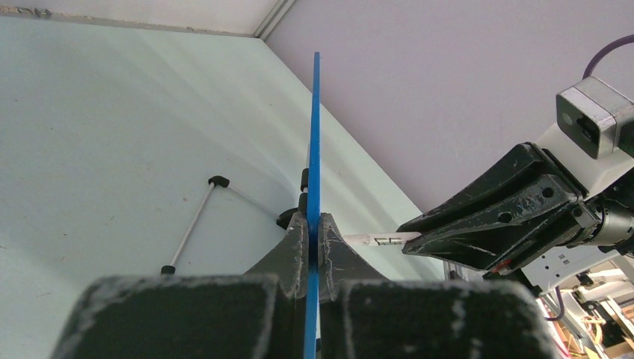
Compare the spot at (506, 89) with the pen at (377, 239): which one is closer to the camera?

pen at (377, 239)

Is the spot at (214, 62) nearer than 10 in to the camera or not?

No

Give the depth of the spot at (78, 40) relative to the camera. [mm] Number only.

369

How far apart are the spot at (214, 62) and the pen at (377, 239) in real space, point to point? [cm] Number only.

47.1

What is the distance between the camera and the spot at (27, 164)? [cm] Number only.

24.7

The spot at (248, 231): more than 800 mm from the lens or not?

No

